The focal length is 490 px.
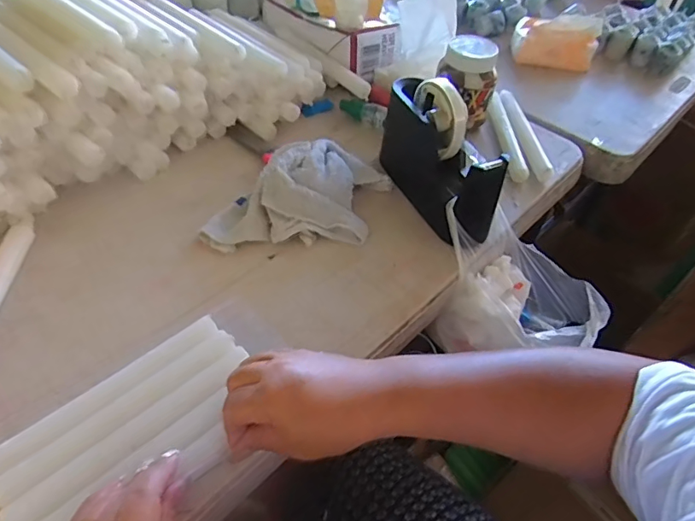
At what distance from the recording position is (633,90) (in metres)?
0.838

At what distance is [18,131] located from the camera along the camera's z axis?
0.447 m

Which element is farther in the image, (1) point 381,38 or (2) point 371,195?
(1) point 381,38

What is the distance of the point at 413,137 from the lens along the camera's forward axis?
1.768 feet

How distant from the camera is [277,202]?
1.700ft

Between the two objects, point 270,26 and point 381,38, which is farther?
point 270,26

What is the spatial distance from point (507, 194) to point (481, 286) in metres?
0.150

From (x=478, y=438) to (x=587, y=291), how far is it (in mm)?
287

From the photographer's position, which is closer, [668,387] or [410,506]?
[668,387]

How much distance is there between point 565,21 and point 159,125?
0.708 meters

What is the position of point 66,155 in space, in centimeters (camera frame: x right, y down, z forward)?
(-29.5, -11.0, 51.9)

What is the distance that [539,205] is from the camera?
1.981 feet

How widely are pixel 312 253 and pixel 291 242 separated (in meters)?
0.025

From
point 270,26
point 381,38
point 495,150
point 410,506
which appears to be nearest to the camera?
point 410,506

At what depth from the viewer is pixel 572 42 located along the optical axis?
32.40 inches

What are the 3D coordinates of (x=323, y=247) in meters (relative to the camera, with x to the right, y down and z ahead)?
(-0.025, -0.014, 0.515)

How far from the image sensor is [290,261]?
0.501 metres

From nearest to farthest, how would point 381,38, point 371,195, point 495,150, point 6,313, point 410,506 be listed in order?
1. point 6,313
2. point 410,506
3. point 371,195
4. point 495,150
5. point 381,38

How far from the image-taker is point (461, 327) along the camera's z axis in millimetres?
533

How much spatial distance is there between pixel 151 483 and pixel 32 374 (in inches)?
7.29

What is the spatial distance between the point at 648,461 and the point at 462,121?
1.085ft

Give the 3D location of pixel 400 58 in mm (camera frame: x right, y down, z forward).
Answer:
(79, -301, 722)

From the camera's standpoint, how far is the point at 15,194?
0.470 m
